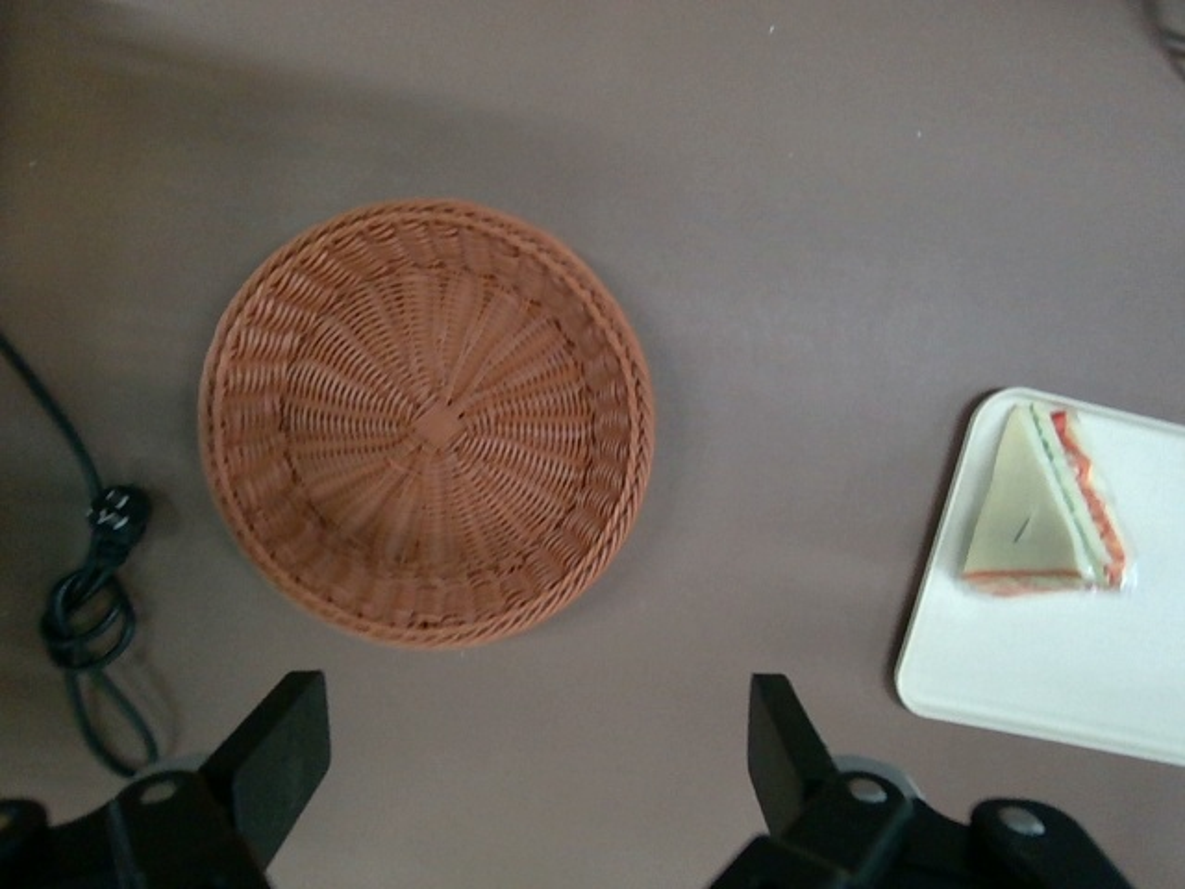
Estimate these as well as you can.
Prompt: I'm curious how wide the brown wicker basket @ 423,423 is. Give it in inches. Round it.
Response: about 11 inches

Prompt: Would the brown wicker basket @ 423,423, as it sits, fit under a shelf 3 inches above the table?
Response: yes

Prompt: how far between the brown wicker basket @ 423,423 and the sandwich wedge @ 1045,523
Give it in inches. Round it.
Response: about 18 inches

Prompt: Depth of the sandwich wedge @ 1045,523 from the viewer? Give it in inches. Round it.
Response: about 20 inches

